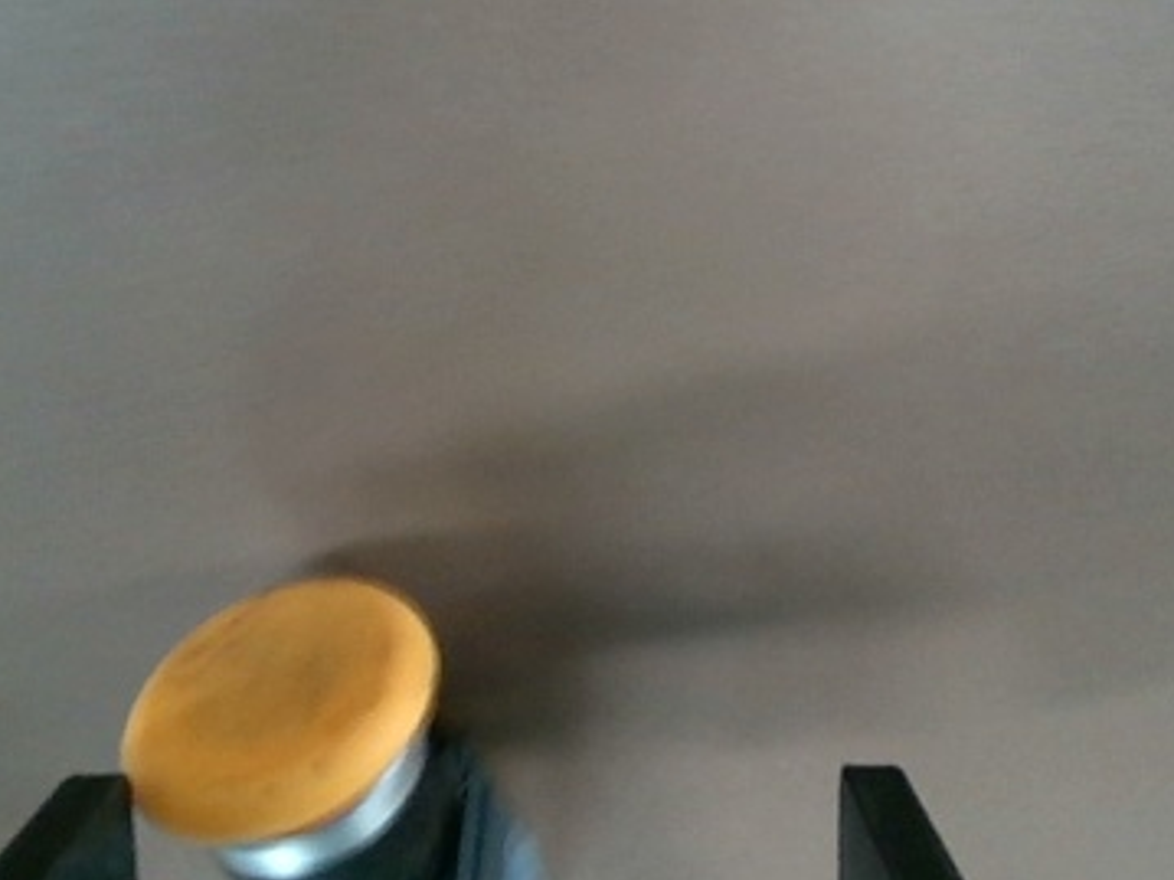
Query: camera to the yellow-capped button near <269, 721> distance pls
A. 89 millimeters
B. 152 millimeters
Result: B
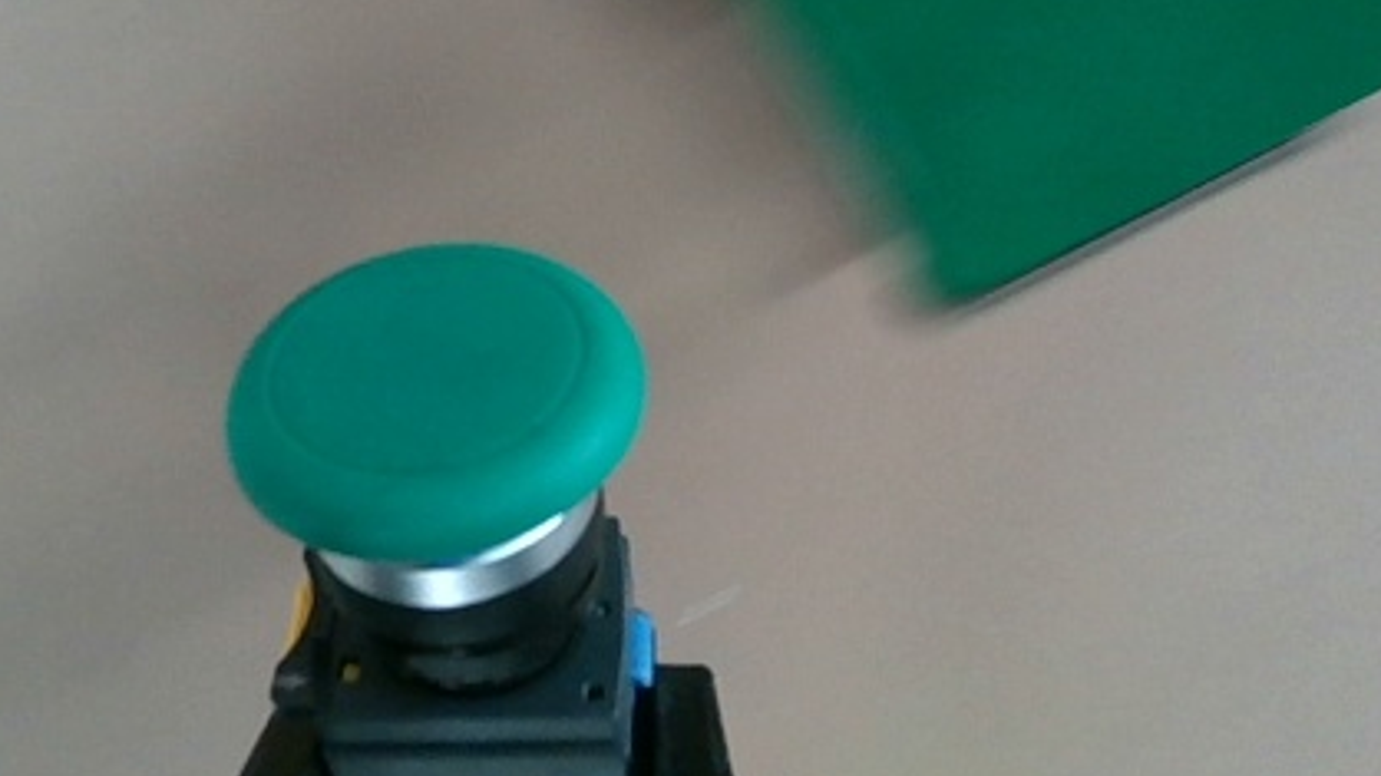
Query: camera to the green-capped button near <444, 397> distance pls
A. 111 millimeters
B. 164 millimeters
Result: A
